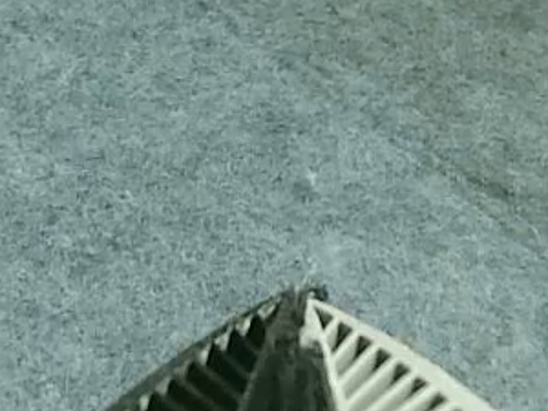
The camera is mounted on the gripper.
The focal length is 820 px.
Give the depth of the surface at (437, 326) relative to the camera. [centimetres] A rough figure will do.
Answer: Depth: 23 centimetres.
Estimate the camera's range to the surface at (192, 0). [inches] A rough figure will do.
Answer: About 11 inches from the camera.
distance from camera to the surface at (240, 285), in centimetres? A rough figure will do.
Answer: I'd estimate 23 centimetres.
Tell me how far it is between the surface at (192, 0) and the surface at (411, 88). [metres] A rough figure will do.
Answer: approx 0.08 metres
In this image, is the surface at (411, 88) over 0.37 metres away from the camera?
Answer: nope
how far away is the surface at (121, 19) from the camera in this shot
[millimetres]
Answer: Somewhere near 281 millimetres.
